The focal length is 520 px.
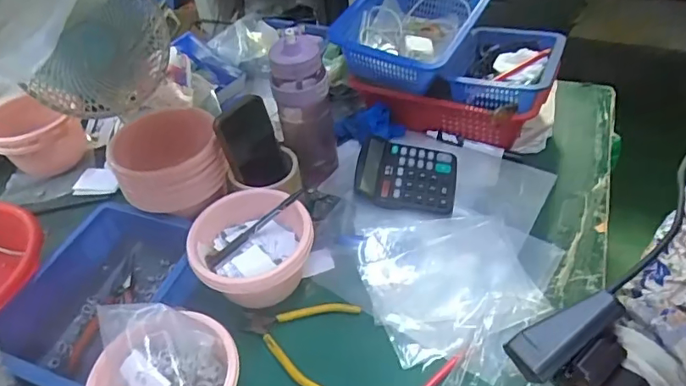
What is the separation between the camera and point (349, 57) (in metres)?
0.84

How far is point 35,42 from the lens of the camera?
0.883 ft

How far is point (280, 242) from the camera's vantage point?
689mm

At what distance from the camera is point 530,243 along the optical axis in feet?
2.36

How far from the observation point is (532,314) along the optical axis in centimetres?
62.5

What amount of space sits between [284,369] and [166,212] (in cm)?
27.8

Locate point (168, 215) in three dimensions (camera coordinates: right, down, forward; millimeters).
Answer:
(-243, 31, 728)

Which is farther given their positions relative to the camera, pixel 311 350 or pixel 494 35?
pixel 494 35

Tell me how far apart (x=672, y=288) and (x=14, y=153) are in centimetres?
92.1

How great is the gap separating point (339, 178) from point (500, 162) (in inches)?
10.58

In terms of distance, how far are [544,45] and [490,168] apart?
0.26 metres

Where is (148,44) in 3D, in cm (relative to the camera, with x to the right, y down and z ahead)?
(-29.8, -22.8, 79.9)

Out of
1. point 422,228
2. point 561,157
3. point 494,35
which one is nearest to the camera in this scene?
point 422,228

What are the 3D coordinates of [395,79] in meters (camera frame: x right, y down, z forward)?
(0.084, -0.183, 0.838)

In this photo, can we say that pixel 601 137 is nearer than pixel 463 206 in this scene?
No

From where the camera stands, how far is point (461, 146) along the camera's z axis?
875 mm

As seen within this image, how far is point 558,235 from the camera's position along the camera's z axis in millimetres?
730

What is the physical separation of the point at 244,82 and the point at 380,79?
297 mm

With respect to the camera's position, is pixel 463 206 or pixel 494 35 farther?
pixel 494 35

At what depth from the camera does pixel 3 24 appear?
266mm

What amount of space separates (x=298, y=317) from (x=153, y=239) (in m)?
0.28

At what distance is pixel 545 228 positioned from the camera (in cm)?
74.0

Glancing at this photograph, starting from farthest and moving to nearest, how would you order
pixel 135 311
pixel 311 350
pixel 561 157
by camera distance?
pixel 561 157 → pixel 311 350 → pixel 135 311
